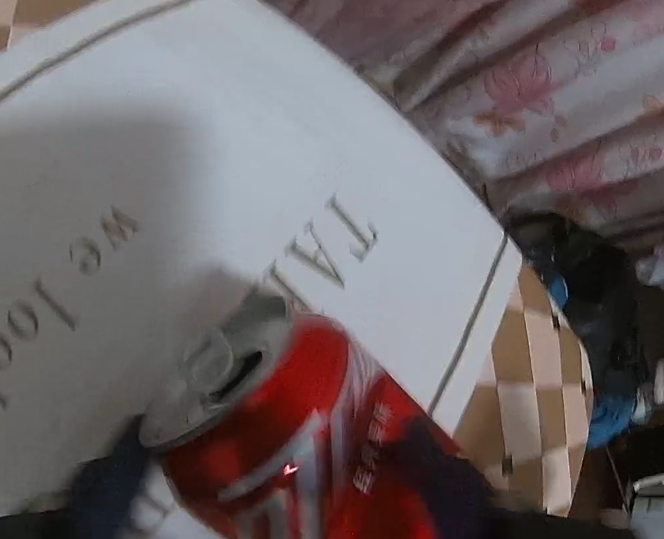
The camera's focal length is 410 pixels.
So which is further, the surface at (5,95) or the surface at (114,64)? The surface at (114,64)
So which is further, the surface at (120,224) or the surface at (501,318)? The surface at (501,318)
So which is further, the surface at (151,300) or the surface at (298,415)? The surface at (151,300)
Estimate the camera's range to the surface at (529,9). 61.2 cm
